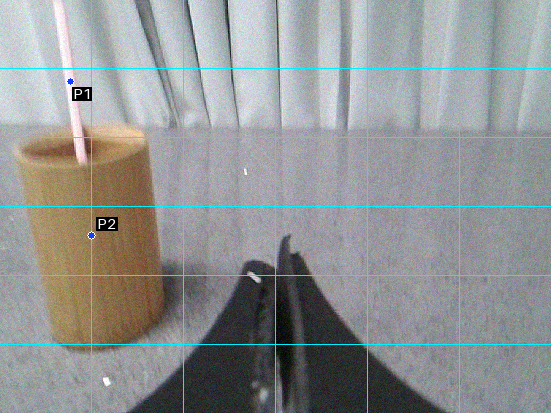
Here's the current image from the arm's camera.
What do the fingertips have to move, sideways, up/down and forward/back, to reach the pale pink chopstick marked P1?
Left: 14.4 cm; up: 0.1 cm; forward: 25.1 cm.
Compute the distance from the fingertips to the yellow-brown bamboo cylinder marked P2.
21.5 cm.
